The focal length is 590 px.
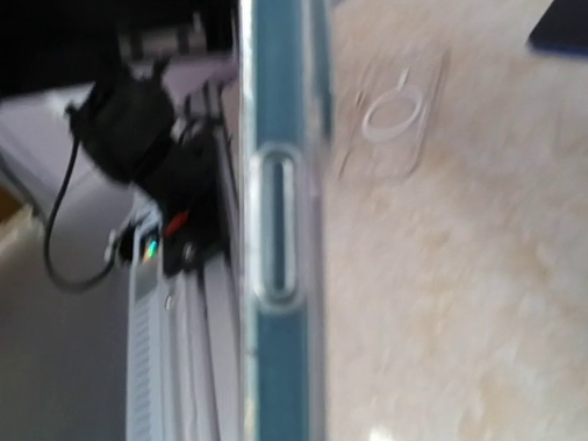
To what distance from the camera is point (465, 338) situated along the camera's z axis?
33.1 centimetres

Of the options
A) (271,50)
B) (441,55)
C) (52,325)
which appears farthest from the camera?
(52,325)

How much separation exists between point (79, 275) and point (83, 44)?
46.5cm

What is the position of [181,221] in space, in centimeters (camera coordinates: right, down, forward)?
(-10.6, 0.1, 55.7)

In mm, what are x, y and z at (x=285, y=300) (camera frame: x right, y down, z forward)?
(-1, 9, 70)

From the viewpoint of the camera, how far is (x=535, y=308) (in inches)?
12.41

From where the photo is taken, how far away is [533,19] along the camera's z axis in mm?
456

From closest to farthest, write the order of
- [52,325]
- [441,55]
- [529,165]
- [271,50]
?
[271,50] < [529,165] < [441,55] < [52,325]

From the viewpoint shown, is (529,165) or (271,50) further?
(529,165)

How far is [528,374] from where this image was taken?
296 mm

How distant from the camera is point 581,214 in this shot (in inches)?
13.06

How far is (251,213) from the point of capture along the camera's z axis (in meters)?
0.072

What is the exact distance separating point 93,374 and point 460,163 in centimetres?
36.1

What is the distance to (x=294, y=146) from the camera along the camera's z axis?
0.073 m

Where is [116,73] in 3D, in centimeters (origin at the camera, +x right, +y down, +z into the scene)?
(-6.9, -5.7, 22.1)

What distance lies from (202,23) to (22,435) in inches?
17.98

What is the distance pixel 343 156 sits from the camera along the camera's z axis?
1.622 feet

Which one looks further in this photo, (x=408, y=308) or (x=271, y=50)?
(x=408, y=308)

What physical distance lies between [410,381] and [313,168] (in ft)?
0.941

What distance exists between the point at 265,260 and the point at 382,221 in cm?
36.0

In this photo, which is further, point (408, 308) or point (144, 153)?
point (144, 153)

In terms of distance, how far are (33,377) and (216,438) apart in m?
0.278

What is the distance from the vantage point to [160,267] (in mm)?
549
